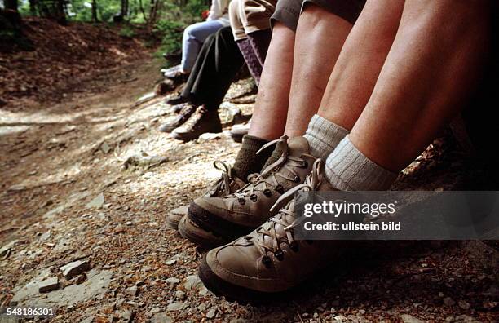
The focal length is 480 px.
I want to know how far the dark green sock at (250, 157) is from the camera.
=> Around 988 mm.
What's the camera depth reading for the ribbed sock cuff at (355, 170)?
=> Around 729 mm.
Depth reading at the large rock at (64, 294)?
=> Around 895 mm.
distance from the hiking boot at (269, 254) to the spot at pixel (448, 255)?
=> Around 293 mm.
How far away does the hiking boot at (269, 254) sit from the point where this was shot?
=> Around 745 mm.
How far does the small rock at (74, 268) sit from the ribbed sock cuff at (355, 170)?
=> Around 599 mm.
